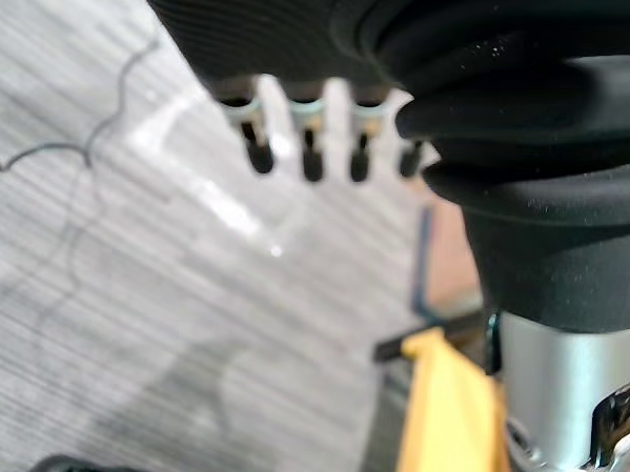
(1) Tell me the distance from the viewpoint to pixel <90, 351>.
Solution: Looks like 44.7 centimetres.
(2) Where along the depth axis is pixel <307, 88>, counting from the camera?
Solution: Approximately 11.4 centimetres.
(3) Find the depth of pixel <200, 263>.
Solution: Pixel <200, 263> sits about 58.4 centimetres away.
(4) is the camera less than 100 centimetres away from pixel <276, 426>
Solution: yes
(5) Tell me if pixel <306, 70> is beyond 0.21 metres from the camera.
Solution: no
